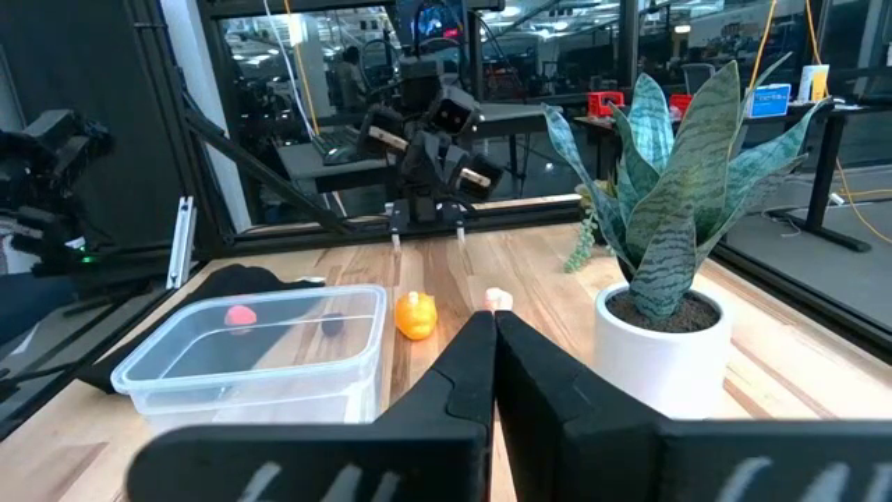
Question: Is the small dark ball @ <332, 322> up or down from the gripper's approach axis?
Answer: down

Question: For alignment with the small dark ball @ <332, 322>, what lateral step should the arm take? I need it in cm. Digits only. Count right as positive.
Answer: -12.0

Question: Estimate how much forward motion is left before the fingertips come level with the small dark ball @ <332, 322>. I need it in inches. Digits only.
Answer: 10.3

